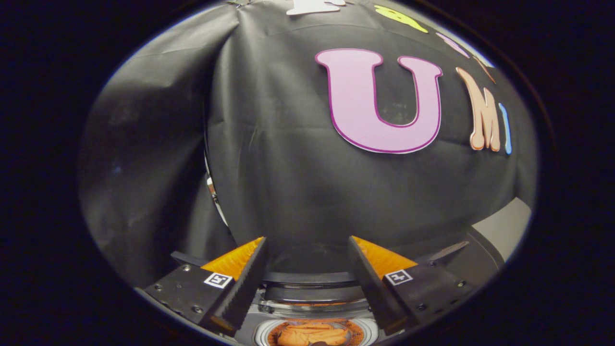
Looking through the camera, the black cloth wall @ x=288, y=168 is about 35.2 centimeters away.
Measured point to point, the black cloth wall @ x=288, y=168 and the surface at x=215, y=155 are 16.8 centimeters apart.
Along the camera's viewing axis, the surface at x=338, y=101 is 29.9 centimeters out.
